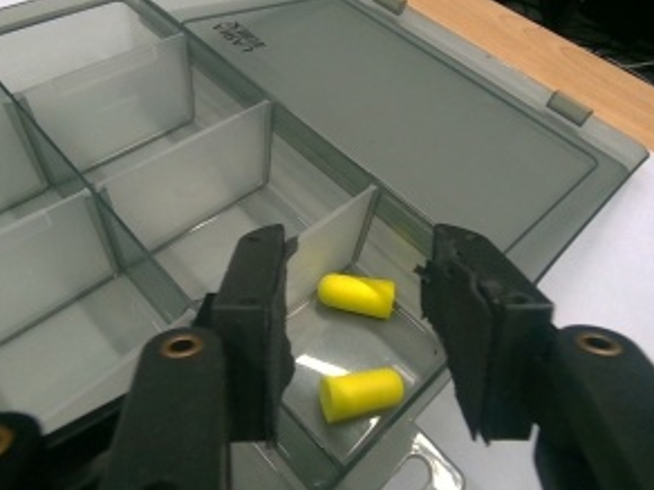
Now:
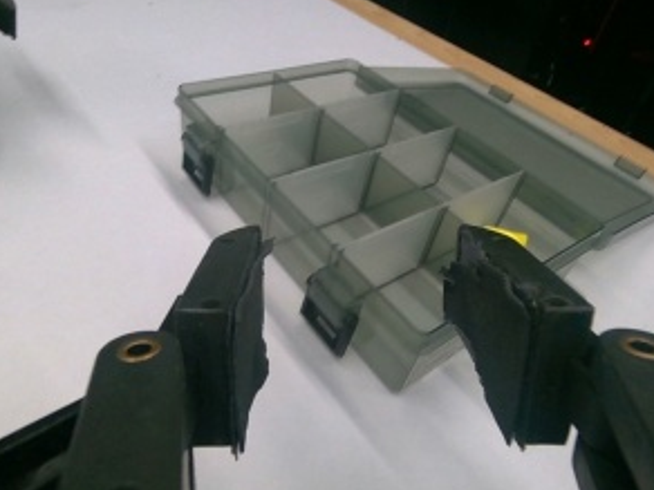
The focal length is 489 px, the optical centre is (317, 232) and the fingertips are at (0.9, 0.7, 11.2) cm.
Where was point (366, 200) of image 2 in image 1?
[122, 254]
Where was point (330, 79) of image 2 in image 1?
[78, 19]
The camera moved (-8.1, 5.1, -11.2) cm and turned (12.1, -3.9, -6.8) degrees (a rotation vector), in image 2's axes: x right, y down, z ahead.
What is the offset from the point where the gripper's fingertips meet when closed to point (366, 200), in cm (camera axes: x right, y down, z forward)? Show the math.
In image 1: (122, 254)
Lens distortion: small
Without the rotation = (122, 254) rotated by (-12.1, 3.9, 6.8) degrees = (148, 336)
Shift in x = 148 − 366 = -218 px
Pixels from centre = 148 − 317 = -169 px
Depth = (focal length × move right − pixels from centre × move ahead) ÷ shift = (489 × (-8.1) − (-169) × (-11.2)) ÷ (-218) = (-3960.9 − 1892.8) ÷ (-218) = -5853.7 ÷ (-218) = 26.9 cm
Right of the camera = (x − centre x) × depth ÷ focal length = (366 − 317) × 26.9 ÷ 489 = 2.7 cm
Down from the camera = (y − centre y) × depth ÷ focal length = (200 − 232) × 26.9 ÷ 489 = -1.8 cm
From the fingertips = (right, down, depth) − fingertips = (2.7, -1.8, 26.9) − (0.9, 0.7, 11.2) = (1.8, -2.5, 15.7) cm
Would the fingertips close on that exact spot? no
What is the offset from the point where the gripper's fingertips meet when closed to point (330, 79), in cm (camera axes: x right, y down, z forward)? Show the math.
In image 1: (78, 19)
Lens distortion: small
Without the rotation = (78, 19) rotated by (-12.1, 3.9, 6.8) degrees = (151, 115)
Shift in x = 151 − 330 = -179 px
Pixels from centre = 151 − 317 = -166 px
Depth = (focal length × move right − pixels from centre × move ahead) ÷ shift = (489 × (-8.1) − (-166) × (-11.2)) ÷ (-179) = (-3960.9 − 1859.2) ÷ (-179) = -5820.1 ÷ (-179) = 32.5 cm
Right of the camera = (x − centre x) × depth ÷ focal length = (330 − 317) × 32.5 ÷ 489 = 0.9 cm
Down from the camera = (y − centre y) × depth ÷ focal length = (79 − 232) × 32.5 ÷ 489 = -10.2 cm
From the fingertips = (right, down, depth) − fingertips = (0.9, -10.2, 32.5) − (0.9, 0.7, 11.2) = (0.0, -10.9, 21.3) cm
Would the fingertips close on that exact spot? no
